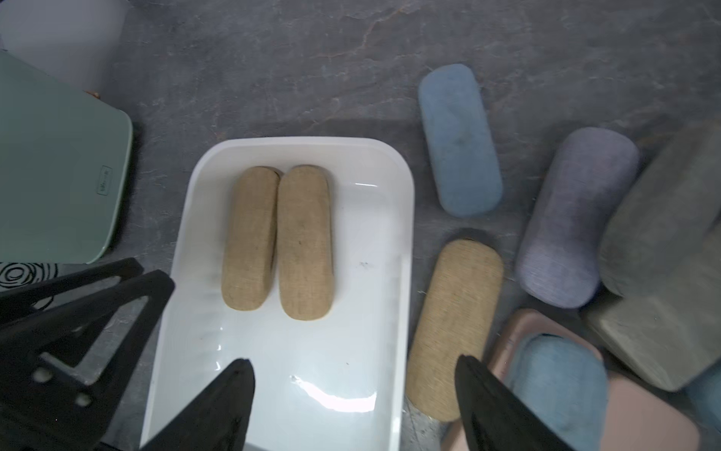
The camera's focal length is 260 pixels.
dist the spot at pixel (434, 137) to the table near (273, 56): 28 centimetres
est. distance the spot at pixel (435, 13) to the spot at pixel (652, 52): 23 centimetres
lens-to-spot at pixel (435, 13) distance: 33 centimetres
